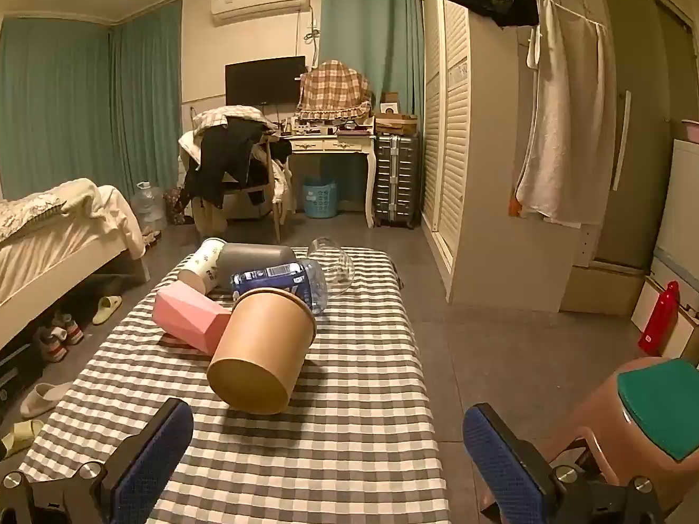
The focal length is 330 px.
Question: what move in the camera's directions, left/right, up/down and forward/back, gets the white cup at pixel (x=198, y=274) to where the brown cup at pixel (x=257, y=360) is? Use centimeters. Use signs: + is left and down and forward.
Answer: -12.9, 8.7, -18.8

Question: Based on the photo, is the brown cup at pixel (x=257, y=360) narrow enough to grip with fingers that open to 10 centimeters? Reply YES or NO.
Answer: YES.

